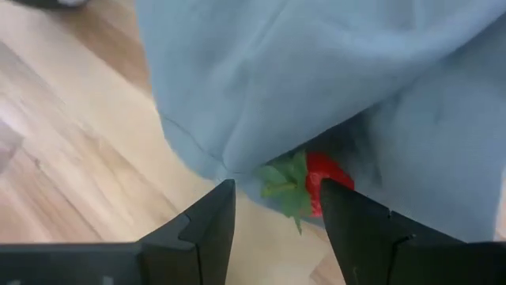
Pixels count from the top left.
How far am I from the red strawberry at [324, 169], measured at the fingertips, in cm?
2.6 centimetres
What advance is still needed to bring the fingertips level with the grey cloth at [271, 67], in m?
0.009 metres
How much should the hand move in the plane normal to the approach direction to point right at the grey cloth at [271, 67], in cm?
left: 0.4 centimetres, up: 4.9 centimetres
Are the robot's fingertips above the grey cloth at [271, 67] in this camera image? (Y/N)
N
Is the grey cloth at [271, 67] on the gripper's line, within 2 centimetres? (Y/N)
N
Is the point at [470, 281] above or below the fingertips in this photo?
below
